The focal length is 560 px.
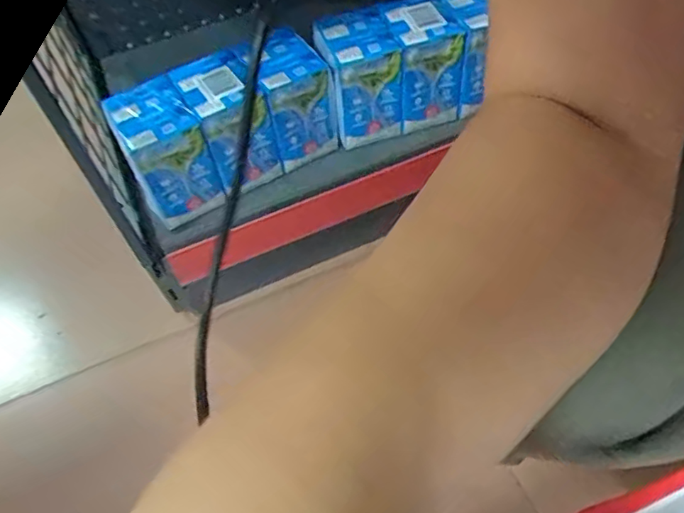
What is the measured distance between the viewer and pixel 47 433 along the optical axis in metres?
0.644

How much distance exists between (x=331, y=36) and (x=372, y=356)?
1.361ft

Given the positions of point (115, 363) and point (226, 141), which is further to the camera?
point (115, 363)

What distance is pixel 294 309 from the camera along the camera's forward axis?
0.697 m

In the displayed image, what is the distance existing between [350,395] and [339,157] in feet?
1.084

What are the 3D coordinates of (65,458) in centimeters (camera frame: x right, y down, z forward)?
(-32.5, 23.8, 65.8)

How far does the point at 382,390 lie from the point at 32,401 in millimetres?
426

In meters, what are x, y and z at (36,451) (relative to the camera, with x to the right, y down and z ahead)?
(-0.350, 0.223, 0.641)

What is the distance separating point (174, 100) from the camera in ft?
1.638

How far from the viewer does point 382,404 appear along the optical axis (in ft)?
2.533

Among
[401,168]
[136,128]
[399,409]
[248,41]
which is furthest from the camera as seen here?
[399,409]

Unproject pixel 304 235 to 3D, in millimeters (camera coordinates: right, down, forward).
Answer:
(-39, -22, 593)

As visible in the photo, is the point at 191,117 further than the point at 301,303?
No

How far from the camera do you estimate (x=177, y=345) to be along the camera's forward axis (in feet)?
2.244

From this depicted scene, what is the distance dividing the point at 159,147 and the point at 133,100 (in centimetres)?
6.4

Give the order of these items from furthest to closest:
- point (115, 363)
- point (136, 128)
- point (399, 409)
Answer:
point (399, 409) > point (115, 363) > point (136, 128)

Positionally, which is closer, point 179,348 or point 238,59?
point 238,59

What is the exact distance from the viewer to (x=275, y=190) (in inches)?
23.07

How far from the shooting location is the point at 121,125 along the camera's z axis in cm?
48.9

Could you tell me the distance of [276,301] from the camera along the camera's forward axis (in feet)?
2.265

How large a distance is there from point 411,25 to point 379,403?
1.596 feet

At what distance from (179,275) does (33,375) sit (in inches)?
13.20

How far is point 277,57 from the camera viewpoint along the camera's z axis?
0.521m
